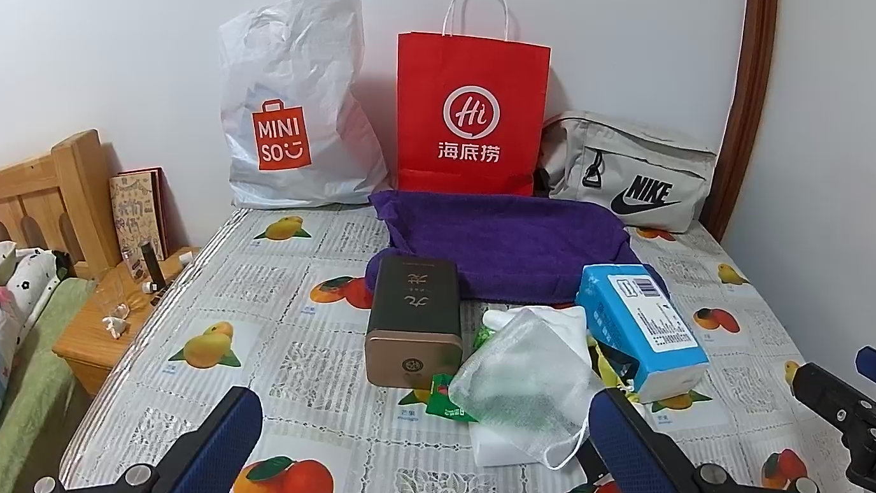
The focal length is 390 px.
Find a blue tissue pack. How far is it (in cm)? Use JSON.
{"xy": [640, 324], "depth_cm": 34.3}
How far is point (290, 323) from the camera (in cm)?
40.3
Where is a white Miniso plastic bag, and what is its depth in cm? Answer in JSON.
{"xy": [293, 117], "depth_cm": 48.4}
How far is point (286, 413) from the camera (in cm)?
30.9
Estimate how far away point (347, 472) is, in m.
0.273
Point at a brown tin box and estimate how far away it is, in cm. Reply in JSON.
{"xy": [414, 324], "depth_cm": 32.7}
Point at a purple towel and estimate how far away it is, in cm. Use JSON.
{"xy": [510, 241], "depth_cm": 55.1}
